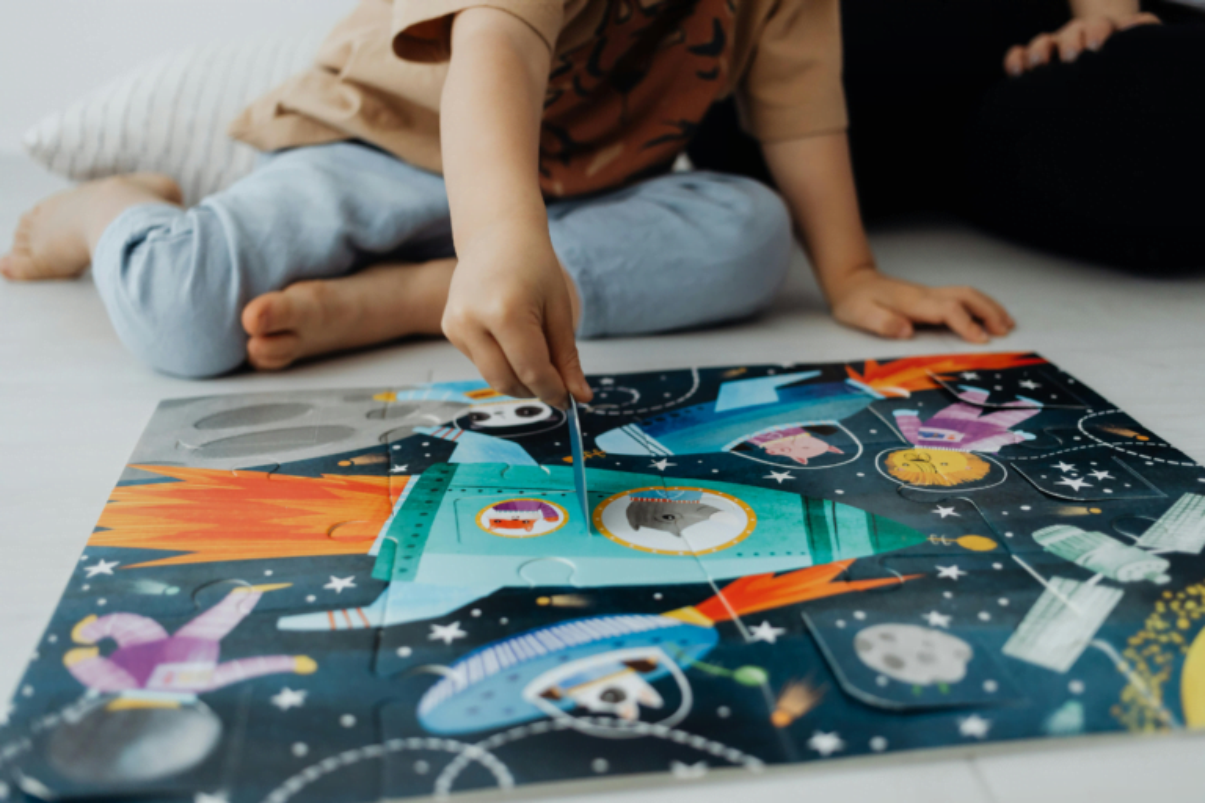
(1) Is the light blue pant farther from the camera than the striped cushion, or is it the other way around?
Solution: the striped cushion
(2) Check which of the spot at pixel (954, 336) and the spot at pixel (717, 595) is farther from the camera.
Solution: the spot at pixel (954, 336)
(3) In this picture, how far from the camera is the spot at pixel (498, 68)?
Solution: approx. 0.758m
